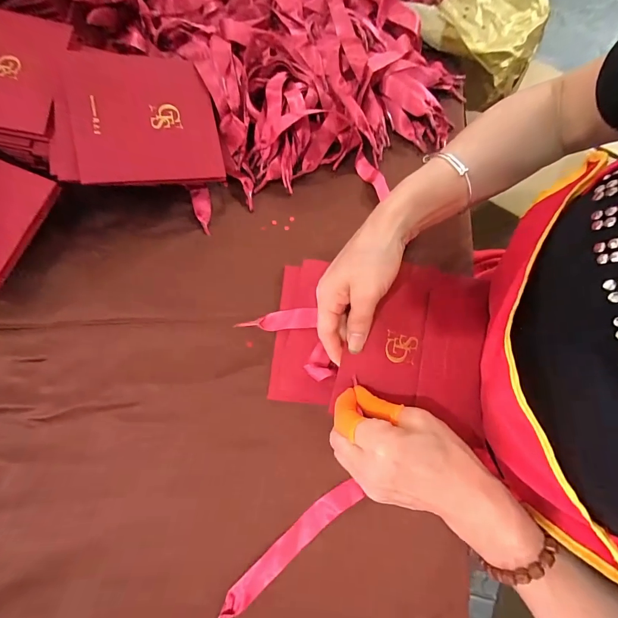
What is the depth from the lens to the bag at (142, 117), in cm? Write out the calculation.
Opposite edges: (66, 116), (214, 116)
True size across the view ≈ 15.5 cm
Apparent size = 214 - 66 = 148 px
Focal length ≈ 350 px
Distance from the camera = focal length * true size / apparent size = 350 * 15.5 / 148 = 36.7 cm
